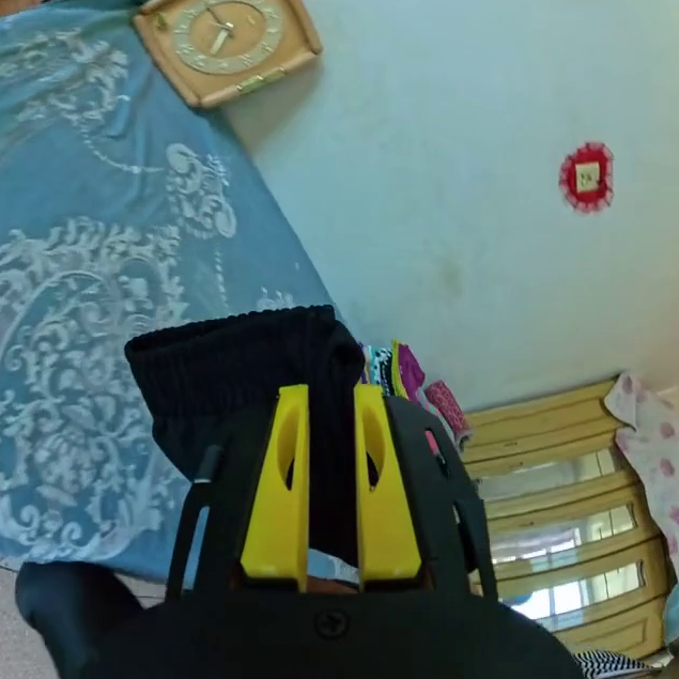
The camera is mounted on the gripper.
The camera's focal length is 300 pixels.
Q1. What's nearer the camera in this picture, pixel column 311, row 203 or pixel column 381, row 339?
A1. Pixel column 311, row 203.

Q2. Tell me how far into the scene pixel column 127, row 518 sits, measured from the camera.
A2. 26.6 cm.

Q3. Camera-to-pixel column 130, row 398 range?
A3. 33.5 cm.

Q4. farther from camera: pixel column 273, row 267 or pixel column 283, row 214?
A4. Pixel column 283, row 214.

